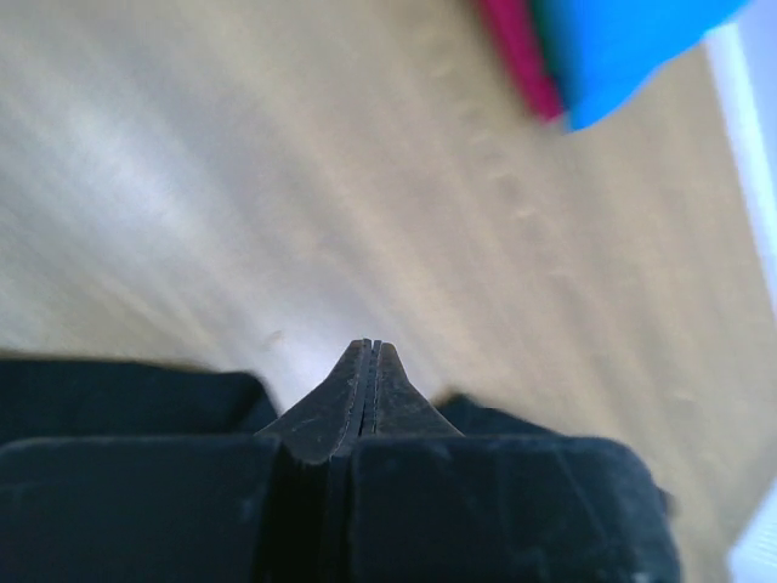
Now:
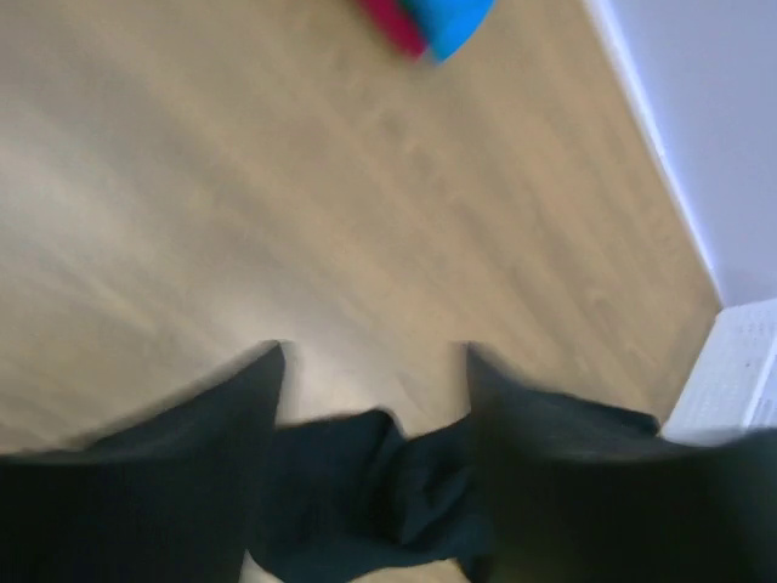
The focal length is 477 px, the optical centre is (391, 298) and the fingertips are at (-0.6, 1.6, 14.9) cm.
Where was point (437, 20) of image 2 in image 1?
[583, 88]
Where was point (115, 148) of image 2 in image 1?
[233, 176]
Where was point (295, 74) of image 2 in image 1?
[424, 122]
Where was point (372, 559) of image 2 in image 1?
out of view
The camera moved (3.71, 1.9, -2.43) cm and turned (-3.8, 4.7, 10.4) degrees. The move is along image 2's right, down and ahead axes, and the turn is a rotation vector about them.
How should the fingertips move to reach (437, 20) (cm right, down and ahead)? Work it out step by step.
In image 1: (583, 88)
Lens distortion: small
Without the rotation = (583, 88) rotated by (3.8, -4.7, -10.4) degrees = (501, 27)
Disparity in x = 501 - 437 = 64 px
Pixels from centre = 501 - 391 = 110 px
Depth = (focal length * move right - pixels from centre * move ahead) / disparity = (477 * 3.71 - 110 * (-2.43)) / 64 = (1769.67 - (-267.3)) / 64 = 2036.97 / 64 = 31.8 cm
Right of the camera: about 3.1 cm
Down from the camera: about -18.7 cm
From the fingertips = (right, down, depth) - fingertips = (3.1, -18.7, 31.8) - (-0.6, 1.6, 14.9) = (3.7, -20.3, 16.9) cm
Between the fingers? no
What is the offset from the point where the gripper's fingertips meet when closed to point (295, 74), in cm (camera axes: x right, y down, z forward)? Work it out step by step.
In image 1: (424, 122)
Lens distortion: small
Without the rotation = (424, 122) rotated by (3.8, -4.7, -10.4) degrees = (349, 86)
Disparity in x = 349 - 295 = 54 px
Pixels from centre = 349 - 391 = -42 px
Depth = (focal length * move right - pixels from centre * move ahead) / disparity = (477 * 3.71 - (-42) * (-2.43)) / 54 = (1769.67 - 102.06) / 54 = 1667.61 / 54 = 30.9 cm
Right of the camera = (x - centre x) * depth / focal length = (295 - 391) * 30.9 / 477 = -6.2 cm
Down from the camera = (y - centre y) * depth / focal length = (74 - 298) * 30.9 / 477 = -14.5 cm
From the fingertips = (right, down, depth) - fingertips = (-6.2, -14.5, 30.9) - (-0.6, 1.6, 14.9) = (-5.6, -16.1, 16.0) cm
Between the fingers? no
